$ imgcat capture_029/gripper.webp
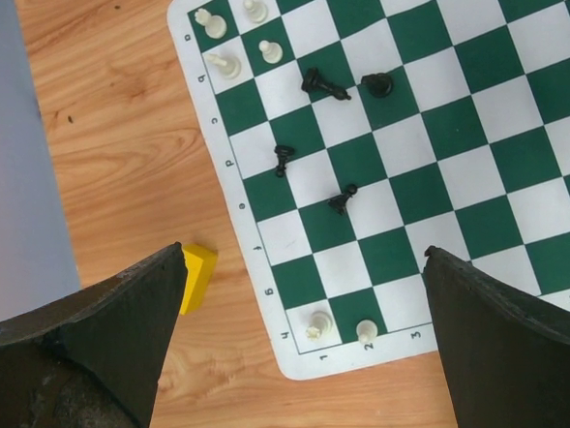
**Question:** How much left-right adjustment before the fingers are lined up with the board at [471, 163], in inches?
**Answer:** right: 4.6 inches

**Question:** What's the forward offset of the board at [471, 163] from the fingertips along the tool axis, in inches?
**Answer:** approximately 5.0 inches

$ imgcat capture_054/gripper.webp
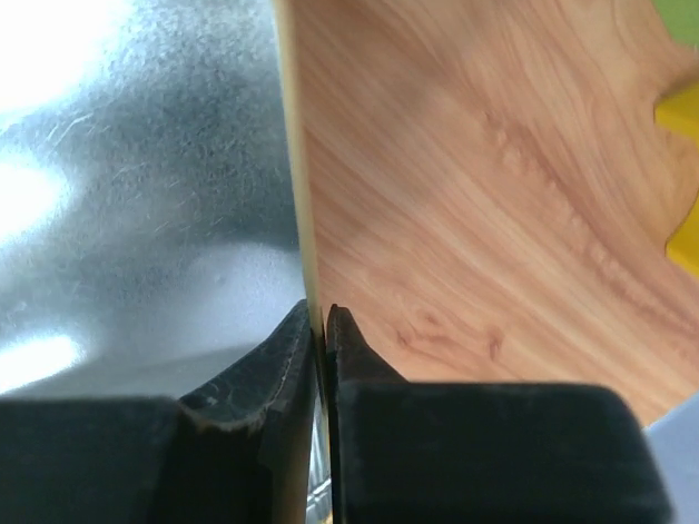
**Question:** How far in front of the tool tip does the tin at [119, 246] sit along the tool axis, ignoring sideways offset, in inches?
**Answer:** approximately 0.8 inches

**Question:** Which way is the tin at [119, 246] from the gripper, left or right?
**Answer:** left

